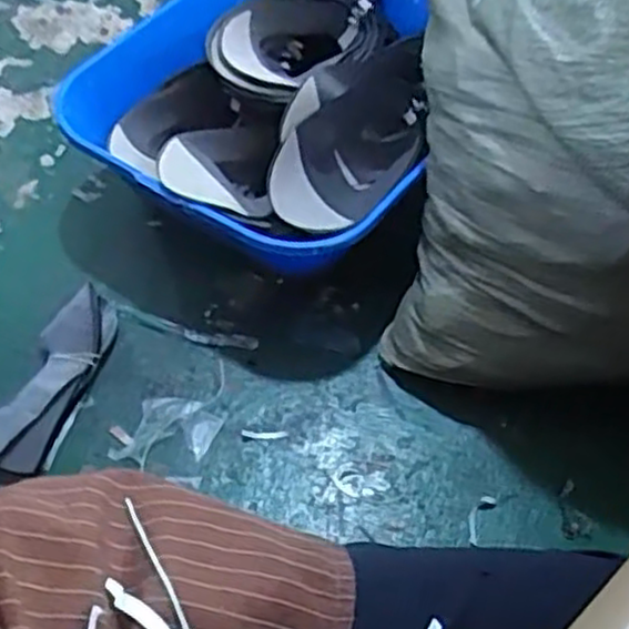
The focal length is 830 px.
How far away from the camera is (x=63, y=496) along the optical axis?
1.271ft

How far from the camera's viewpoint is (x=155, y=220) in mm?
1321

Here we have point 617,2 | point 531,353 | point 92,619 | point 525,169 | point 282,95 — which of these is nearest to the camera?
point 92,619

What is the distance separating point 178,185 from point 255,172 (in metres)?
0.14

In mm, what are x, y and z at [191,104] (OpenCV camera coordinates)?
(-179, -301, 1283)

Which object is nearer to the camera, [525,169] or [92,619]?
[92,619]

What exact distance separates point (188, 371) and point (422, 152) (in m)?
0.43

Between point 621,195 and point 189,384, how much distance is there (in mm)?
612

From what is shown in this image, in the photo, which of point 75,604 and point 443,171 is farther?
point 443,171

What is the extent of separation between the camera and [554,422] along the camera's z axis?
3.350 ft

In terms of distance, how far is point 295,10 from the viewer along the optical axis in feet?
4.29

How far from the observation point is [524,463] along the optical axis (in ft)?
3.36

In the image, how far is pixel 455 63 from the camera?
0.94m

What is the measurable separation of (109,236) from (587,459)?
79.3cm

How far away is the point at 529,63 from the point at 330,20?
53.3 centimetres

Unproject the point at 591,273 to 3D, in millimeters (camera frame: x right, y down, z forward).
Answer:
(294, -41, 882)

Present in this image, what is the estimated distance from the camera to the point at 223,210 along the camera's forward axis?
1.10 metres

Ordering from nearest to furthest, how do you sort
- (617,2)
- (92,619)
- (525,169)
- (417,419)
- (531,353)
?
(92,619)
(617,2)
(525,169)
(531,353)
(417,419)

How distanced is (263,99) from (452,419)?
1.718 ft

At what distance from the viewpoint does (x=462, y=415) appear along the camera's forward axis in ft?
3.54

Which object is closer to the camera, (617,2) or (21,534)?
(21,534)

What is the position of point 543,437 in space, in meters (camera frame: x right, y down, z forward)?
(0.289, 0.156, 1.021)

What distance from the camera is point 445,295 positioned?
1.02 metres
